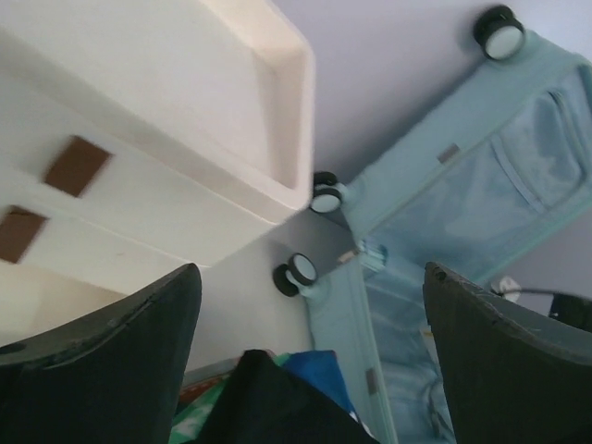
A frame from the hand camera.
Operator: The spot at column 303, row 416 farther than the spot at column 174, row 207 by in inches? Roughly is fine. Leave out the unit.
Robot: 3
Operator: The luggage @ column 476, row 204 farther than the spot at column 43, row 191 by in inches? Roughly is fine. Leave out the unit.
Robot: 18
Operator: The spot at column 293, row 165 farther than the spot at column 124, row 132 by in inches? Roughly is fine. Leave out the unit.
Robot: 3
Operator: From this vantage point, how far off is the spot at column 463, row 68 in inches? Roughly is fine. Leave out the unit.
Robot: 23
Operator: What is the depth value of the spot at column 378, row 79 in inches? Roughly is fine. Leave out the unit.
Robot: 23
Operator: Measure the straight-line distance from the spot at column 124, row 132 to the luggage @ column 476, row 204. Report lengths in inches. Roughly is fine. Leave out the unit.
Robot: 25
